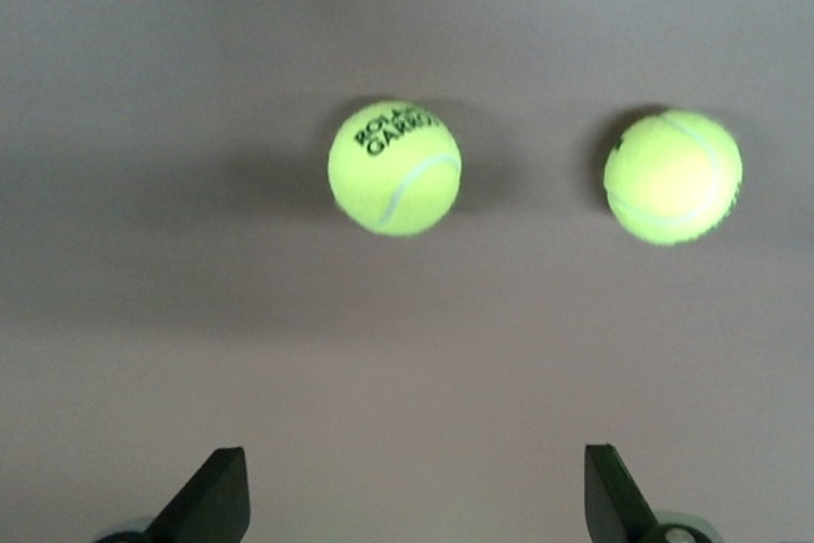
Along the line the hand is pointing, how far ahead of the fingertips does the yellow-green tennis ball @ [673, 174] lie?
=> 4.6in
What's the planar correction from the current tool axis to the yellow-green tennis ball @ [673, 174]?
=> 4.6in right / 3.2in up
